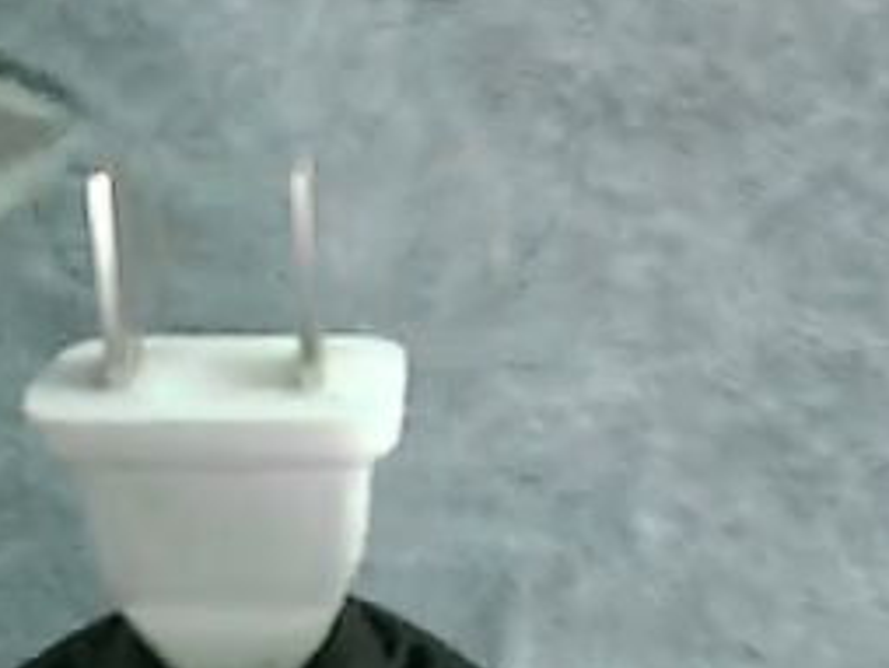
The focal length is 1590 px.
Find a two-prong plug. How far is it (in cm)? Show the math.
Location: (211, 442)
Opposite edges: (64, 464), (366, 540)
Size in the image = √((366 - 64)² + (540 - 464)²) = 311 px
True size ≈ 2.3 cm
Distance = focal length × true size / size in the image = 1590 × 2.3 / 311 = 11.8 cm
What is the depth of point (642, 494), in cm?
22.8
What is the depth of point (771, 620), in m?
0.224
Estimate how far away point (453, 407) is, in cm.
22.7
